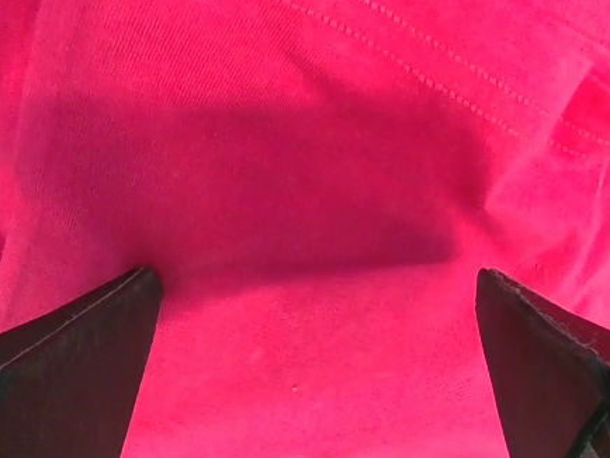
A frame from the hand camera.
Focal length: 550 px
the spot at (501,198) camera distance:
14.9 cm
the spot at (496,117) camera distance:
13.6 cm
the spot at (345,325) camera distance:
15.9 cm
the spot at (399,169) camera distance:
14.2 cm
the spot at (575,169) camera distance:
15.2 cm
